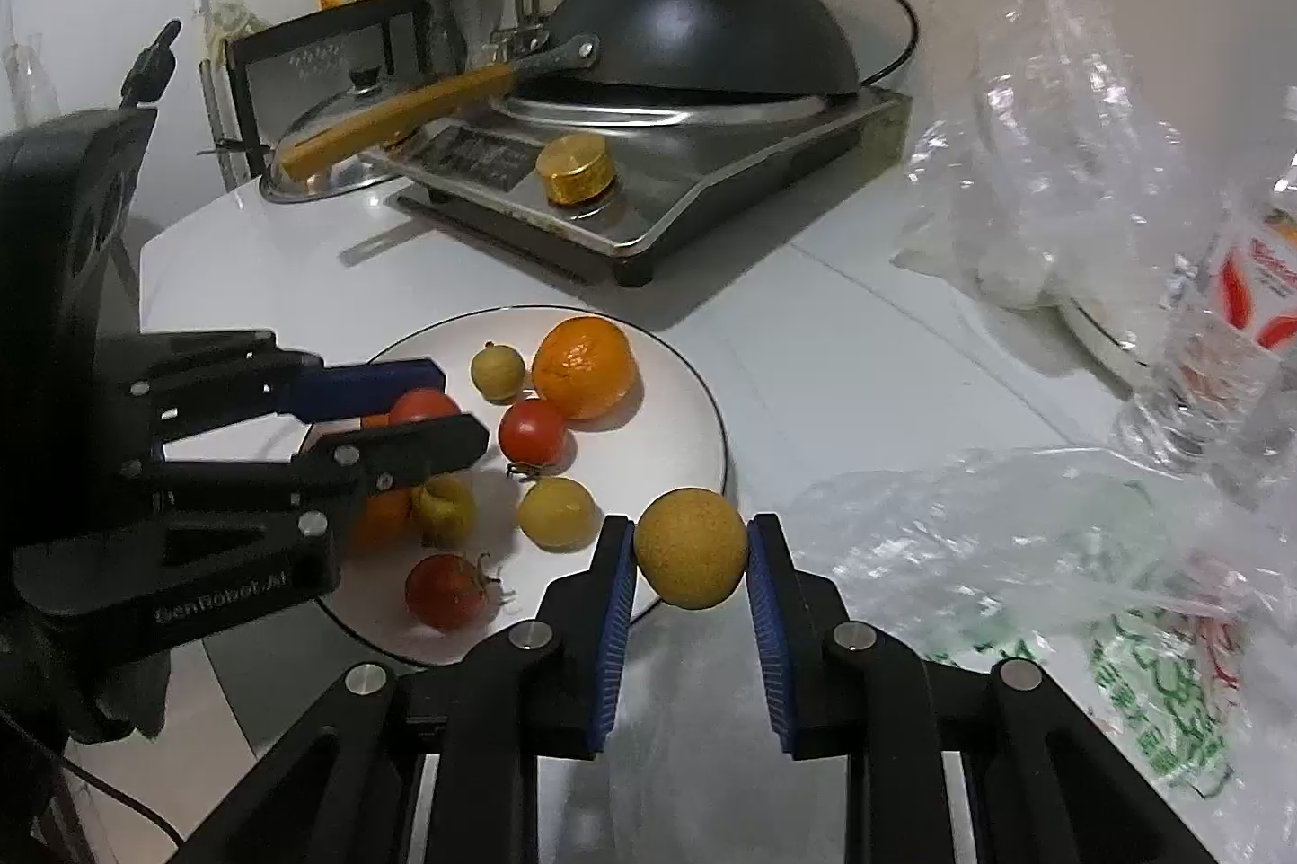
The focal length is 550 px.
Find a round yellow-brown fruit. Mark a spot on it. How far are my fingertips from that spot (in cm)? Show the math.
Where the fingertips would meet: pixel (694, 537), depth: about 12.9 cm
Round yellow-brown fruit: pixel (689, 548), depth: about 10.7 cm
Forward = object depth - fingertip depth = 10.7 - 12.9 = -2.2 cm
Right of the fingertips: about -0.1 cm
Down from the fingertips: about -0.4 cm
Straight-line distance = sqrt(forward^2 + right^2 + down^2) = sqrt((-2.2)^2 + (-0.1)^2 + (-0.4)^2) = 2.2 cm
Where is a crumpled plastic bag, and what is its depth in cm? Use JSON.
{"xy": [1100, 562], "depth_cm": 16.6}
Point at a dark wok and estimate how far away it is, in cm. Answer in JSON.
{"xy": [697, 39], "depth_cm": 34.7}
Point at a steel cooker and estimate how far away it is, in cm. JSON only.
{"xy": [697, 176], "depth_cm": 27.6}
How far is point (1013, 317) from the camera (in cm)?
33.2
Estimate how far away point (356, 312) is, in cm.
31.2
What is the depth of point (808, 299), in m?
0.333
